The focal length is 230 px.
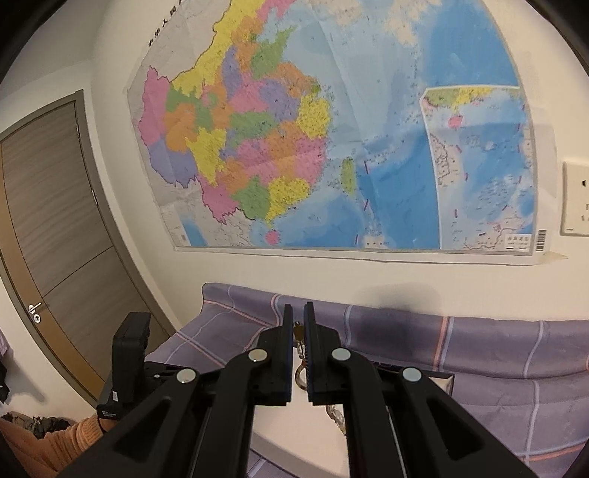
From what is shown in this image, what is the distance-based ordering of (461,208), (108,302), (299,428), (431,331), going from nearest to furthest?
1. (461,208)
2. (299,428)
3. (431,331)
4. (108,302)

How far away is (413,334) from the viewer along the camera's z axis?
0.293m

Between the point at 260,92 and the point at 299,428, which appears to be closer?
the point at 299,428

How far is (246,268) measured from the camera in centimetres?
51.6

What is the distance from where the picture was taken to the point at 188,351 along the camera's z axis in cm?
43.1

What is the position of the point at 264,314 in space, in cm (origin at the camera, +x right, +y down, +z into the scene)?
(-7.0, 17.2, 49.9)

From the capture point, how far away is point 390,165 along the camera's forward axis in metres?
0.239

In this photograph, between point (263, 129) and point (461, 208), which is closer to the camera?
point (461, 208)

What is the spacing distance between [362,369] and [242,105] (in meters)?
0.369

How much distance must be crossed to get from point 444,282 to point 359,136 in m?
0.220

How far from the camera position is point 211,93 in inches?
12.94

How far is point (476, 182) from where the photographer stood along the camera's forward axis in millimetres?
185

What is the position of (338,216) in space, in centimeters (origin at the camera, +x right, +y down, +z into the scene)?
(6.1, -3.2, 31.2)

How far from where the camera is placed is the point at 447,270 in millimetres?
251

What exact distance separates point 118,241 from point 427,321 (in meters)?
1.524

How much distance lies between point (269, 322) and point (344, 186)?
35.3 centimetres

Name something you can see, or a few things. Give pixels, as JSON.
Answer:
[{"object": "necklace beads", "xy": [298, 332]}]

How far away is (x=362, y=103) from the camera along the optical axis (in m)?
0.220
